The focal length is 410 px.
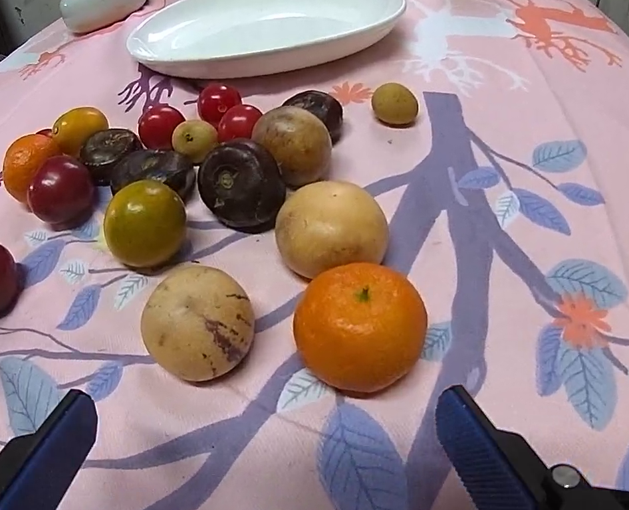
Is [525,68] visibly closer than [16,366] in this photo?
No

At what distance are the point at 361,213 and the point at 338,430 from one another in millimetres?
79

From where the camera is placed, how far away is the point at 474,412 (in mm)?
92

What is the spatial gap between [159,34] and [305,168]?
284 millimetres

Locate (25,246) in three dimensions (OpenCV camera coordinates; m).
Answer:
(-0.171, -0.007, 0.201)

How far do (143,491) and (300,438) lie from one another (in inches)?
2.29

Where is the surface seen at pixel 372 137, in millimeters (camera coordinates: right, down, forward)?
(34, -67, 227)

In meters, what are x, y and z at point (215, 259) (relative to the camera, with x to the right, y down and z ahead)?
(-0.045, 0.002, 0.181)

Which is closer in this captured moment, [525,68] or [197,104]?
[197,104]

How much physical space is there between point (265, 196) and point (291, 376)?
0.078m

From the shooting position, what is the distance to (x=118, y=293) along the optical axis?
169mm

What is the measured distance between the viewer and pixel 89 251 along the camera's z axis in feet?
0.616

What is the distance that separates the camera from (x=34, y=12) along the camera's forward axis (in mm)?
1057

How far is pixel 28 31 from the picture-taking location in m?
1.116

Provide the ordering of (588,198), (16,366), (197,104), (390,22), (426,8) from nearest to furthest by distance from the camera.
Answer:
(16,366) → (588,198) → (197,104) → (390,22) → (426,8)

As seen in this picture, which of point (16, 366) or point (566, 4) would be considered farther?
point (566, 4)

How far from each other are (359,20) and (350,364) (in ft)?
1.088

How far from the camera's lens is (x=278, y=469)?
0.120m

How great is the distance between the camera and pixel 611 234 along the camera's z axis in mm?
164

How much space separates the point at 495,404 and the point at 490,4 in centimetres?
42.7

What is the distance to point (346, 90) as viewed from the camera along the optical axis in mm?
262

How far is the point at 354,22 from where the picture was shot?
33.4cm

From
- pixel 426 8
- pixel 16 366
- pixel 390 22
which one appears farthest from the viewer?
pixel 426 8
